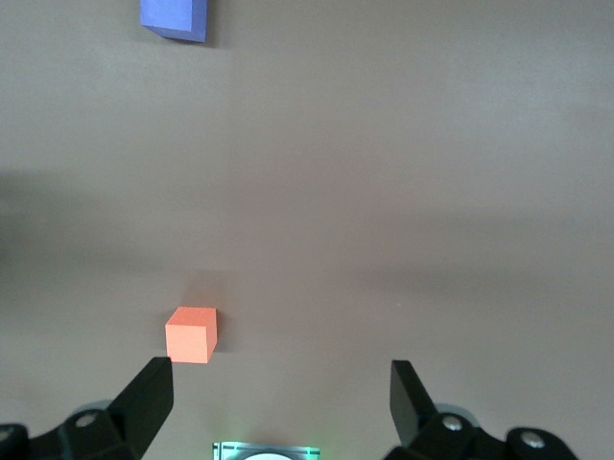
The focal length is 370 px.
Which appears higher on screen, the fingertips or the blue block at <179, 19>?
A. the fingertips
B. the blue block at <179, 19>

B

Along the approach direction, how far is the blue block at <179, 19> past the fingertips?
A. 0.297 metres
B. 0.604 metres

A

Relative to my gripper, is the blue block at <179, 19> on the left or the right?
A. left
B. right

A

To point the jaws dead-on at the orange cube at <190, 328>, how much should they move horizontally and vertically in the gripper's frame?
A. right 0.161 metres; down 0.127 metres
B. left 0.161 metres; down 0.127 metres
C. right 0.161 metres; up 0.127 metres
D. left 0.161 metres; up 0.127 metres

B

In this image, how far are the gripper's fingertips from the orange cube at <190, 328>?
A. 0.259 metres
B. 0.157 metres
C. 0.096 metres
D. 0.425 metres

D

